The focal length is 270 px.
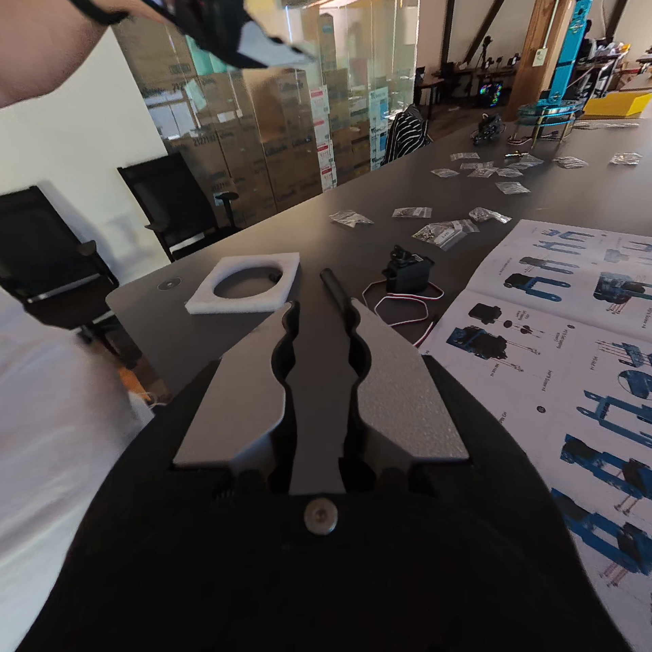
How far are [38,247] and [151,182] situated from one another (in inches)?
30.47

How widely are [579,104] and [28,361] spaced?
1.01m

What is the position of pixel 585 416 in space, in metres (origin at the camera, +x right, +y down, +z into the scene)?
(0.174, 0.061, 0.184)

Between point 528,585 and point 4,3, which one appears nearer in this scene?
point 528,585

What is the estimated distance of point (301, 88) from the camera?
2615mm

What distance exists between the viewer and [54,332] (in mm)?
259

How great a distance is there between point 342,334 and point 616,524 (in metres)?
0.21

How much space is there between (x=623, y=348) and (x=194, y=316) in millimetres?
406

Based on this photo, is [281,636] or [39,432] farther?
[39,432]

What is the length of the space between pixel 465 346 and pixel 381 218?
30.1 centimetres

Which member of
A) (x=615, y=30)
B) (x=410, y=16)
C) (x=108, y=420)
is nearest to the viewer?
(x=108, y=420)

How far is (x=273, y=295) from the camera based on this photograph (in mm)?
310

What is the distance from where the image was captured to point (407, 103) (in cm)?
374.1

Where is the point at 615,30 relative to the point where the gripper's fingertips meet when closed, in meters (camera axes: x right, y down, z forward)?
(5.269, -5.366, 4.830)

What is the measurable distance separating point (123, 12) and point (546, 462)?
50.8 cm

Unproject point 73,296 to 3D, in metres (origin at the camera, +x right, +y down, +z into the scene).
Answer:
(-1.548, -0.178, 1.675)

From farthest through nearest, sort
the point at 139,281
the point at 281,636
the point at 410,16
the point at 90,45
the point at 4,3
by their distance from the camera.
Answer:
the point at 410,16 > the point at 139,281 > the point at 90,45 > the point at 4,3 > the point at 281,636

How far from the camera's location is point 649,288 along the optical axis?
0.803 feet

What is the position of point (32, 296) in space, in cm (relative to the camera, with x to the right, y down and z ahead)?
(-183.0, -18.5, 170.5)

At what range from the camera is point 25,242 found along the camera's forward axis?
5.273 feet

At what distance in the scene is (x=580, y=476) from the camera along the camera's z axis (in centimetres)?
16.0

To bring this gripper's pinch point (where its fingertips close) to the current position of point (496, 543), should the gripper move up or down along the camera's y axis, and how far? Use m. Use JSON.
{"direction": "down", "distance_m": 0.050}

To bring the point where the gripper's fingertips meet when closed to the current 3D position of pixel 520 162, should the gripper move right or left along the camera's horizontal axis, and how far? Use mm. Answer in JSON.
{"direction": "right", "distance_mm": 417}

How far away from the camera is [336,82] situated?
2853mm

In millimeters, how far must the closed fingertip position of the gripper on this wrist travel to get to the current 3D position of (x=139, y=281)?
380

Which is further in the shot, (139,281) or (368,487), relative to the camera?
(139,281)

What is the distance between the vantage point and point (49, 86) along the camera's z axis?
11.83 inches
